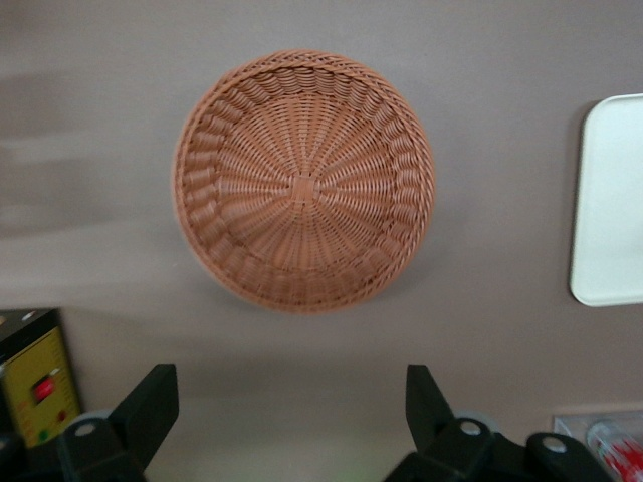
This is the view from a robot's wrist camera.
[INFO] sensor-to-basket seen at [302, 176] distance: 47 cm.
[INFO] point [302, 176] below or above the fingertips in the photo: Above.
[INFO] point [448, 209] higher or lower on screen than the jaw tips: Higher.
